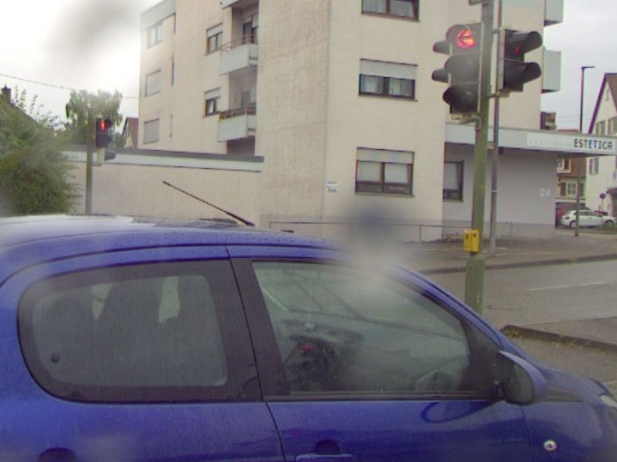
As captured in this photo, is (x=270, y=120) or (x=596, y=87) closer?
(x=270, y=120)

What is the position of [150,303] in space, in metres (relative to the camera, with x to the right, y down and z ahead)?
(-0.58, 0.26, 3.06)

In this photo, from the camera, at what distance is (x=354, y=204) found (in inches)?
1214

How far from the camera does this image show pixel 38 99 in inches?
709

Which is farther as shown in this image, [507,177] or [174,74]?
[174,74]

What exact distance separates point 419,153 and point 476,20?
23.9m

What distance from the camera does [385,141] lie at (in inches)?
1238

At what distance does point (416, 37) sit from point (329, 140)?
5182mm

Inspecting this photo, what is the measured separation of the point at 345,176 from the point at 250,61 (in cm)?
746

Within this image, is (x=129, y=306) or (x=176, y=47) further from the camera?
(x=176, y=47)

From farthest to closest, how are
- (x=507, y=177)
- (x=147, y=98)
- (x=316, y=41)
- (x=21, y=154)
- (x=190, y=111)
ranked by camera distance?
(x=147, y=98)
(x=190, y=111)
(x=507, y=177)
(x=316, y=41)
(x=21, y=154)

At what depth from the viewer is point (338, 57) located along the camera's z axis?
3033 centimetres

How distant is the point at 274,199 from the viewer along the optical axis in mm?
32585

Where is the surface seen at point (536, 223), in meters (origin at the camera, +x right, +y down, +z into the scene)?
(9.04, -0.35, 37.74)

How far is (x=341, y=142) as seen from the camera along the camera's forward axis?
1200 inches

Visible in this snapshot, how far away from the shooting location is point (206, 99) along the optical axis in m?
38.6

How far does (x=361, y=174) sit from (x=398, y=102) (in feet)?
9.45

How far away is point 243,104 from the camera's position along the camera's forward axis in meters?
34.2

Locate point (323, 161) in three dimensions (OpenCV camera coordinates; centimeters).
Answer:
(43, -231, 3014)

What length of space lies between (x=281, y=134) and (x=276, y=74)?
2.30 metres

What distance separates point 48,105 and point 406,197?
16.7m

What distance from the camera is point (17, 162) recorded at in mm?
15861

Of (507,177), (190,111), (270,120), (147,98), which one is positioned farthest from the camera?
(147,98)
